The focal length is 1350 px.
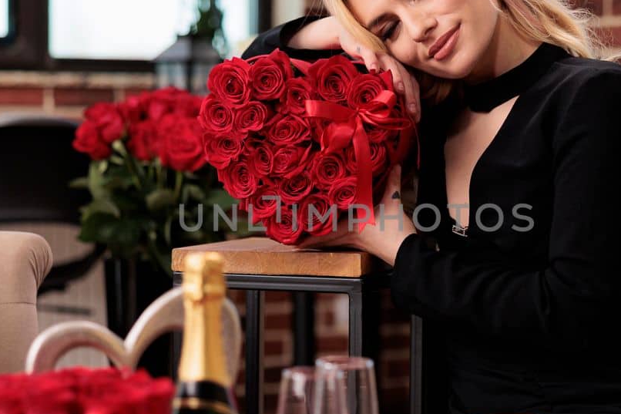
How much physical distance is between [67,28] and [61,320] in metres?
0.91

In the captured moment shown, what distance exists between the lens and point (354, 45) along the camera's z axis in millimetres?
1621

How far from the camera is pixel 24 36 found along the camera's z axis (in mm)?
3955

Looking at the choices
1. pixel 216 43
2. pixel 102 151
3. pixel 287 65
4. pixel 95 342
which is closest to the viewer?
pixel 95 342

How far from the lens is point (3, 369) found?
1.57m

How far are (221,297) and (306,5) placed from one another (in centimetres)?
337

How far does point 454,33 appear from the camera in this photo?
1561 mm

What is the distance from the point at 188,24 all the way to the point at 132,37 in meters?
0.38

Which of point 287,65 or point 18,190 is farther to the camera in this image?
point 18,190

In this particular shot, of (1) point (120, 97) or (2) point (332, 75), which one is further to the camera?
(1) point (120, 97)

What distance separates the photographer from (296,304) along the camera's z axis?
336cm

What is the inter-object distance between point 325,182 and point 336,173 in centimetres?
2

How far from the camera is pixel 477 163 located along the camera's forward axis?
159 cm

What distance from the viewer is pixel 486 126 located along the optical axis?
1.64 metres

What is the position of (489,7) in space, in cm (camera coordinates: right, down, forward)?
(21, -24, 159)

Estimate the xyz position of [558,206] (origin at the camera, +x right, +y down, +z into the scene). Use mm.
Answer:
(268, -1, 1448)

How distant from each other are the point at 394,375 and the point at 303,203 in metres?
2.83

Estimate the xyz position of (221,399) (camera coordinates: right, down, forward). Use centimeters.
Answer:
(-6, 13, 89)

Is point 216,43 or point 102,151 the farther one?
point 216,43

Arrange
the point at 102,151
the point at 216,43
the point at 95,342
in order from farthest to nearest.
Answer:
1. the point at 216,43
2. the point at 102,151
3. the point at 95,342

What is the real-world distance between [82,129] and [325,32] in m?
0.98

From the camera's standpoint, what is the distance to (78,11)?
159 inches

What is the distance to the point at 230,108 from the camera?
1.51 meters
